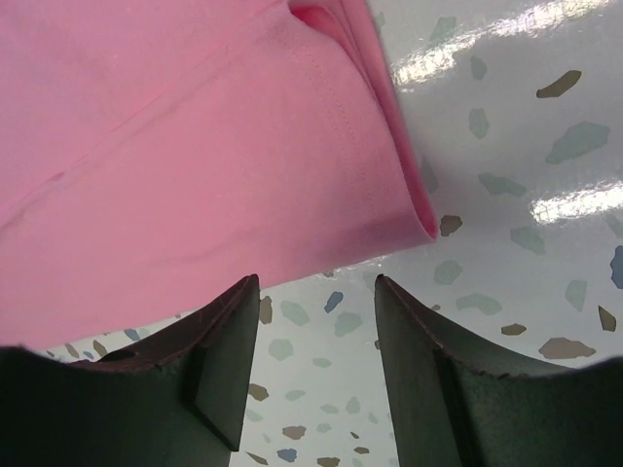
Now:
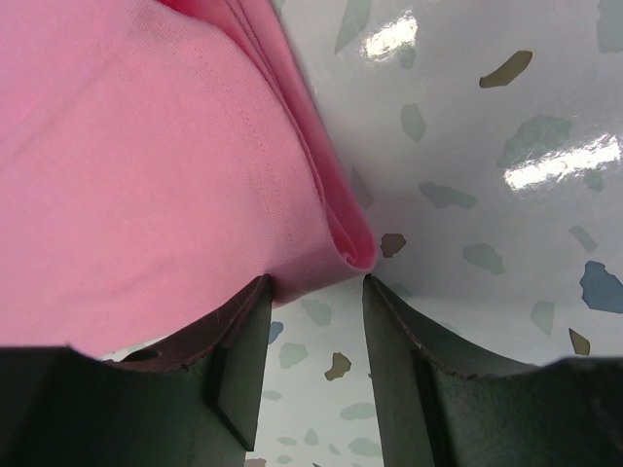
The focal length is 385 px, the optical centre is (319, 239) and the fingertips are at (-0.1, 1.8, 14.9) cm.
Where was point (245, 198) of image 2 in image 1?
[330, 178]
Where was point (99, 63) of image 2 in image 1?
[224, 62]
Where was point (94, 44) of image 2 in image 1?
[223, 47]
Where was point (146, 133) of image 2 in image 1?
[252, 121]
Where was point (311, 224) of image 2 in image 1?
[394, 196]
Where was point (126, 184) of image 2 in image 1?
[225, 163]
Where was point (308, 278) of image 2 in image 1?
[383, 244]
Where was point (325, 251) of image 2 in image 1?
[405, 218]
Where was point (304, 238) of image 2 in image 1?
[385, 207]
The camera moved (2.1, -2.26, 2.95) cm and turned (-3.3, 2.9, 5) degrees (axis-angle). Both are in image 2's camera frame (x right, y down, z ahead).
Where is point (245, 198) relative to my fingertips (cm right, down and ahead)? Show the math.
In image 1: (330, 178)
Lens distortion: small
With the camera's turn undone = (330, 178) rotated by (3.3, -2.9, -5) degrees = (304, 155)
Disparity in x = 304 - 245 = 59 px
Pixels from centre = 304 - 319 = -15 px
Depth = (focal length · move right - pixels from centre · move ahead) / disparity = (385 · 2.1 - (-15) · 2.95) / 59 = (808.5 - (-44.25)) / 59 = 852.75 / 59 = 14.5 cm
Right of the camera = (x - centre x) · depth / focal length = (245 - 319) · 14.5 / 385 = -2.8 cm
Down from the camera = (y - centre y) · depth / focal length = (198 - 239) · 14.5 / 385 = -1.5 cm
Offset = (right, down, depth) - fingertips = (-2.8, -1.5, 14.5) - (-0.1, 1.8, 14.9) = (-2.7, -3.3, -0.4) cm
Would the fingertips close on that exact spot? no
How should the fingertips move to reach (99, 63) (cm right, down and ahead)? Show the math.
In image 1: (224, 62)
Lens distortion: small
With the camera's turn undone = (224, 62) rotated by (3.3, -2.9, -5) degrees = (183, 42)
Disparity in x = 183 - 99 = 84 px
Pixels from centre = 183 - 319 = -136 px
Depth = (focal length · move right - pixels from centre · move ahead) / disparity = (385 · 2.1 - (-136) · 2.95) / 84 = (808.5 - (-401.2)) / 84 = 1209.7 / 84 = 14.4 cm
Right of the camera ≈ -8.4 cm
Down from the camera ≈ -6.7 cm
Offset = (right, down, depth) - fingertips = (-8.4, -6.7, 14.4) - (-0.1, 1.8, 14.9) = (-8.3, -8.5, -0.5) cm
Would the fingertips close on that exact spot? no
